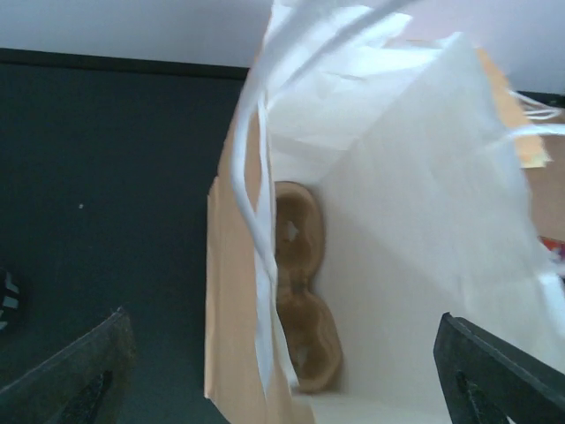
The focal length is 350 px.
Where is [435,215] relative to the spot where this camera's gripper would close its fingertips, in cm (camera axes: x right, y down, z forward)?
(10.0, -3.2, 13.3)

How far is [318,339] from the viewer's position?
0.349 metres

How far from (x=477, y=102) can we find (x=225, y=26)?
0.358m

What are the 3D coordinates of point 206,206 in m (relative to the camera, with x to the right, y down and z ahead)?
(-0.091, -0.010, 0.407)

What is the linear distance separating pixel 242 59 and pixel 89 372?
49.7 cm

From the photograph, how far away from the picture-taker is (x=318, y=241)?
0.375m

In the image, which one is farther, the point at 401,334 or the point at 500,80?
the point at 500,80

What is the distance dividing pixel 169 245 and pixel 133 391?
5.75 inches

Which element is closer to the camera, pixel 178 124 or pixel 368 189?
pixel 368 189

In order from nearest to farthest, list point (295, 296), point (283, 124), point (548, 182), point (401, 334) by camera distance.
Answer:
point (401, 334), point (283, 124), point (295, 296), point (548, 182)

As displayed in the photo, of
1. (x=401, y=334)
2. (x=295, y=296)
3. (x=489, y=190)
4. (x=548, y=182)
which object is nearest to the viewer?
(x=489, y=190)

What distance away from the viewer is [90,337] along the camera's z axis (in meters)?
0.077

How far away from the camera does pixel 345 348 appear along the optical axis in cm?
32.6

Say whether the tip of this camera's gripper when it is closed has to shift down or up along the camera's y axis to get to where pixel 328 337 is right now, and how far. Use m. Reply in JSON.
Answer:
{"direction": "down", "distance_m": 0.090}

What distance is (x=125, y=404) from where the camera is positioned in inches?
12.51

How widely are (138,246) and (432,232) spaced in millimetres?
293

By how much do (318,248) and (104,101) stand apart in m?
0.318

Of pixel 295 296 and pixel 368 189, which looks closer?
pixel 368 189

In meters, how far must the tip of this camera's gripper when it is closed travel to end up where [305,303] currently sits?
0.276

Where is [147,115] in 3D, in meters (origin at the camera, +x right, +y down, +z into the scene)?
(-0.170, -0.125, 0.433)

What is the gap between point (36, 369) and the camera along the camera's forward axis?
6.4cm

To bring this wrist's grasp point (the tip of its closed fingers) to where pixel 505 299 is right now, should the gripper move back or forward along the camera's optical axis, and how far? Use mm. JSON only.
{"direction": "forward", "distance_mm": 82}

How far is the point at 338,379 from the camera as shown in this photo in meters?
0.330

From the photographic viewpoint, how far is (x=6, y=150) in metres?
0.377

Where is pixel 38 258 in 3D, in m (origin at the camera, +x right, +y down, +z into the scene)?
(-0.247, 0.044, 0.345)

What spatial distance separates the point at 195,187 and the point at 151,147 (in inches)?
2.94

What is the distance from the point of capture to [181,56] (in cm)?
48.1
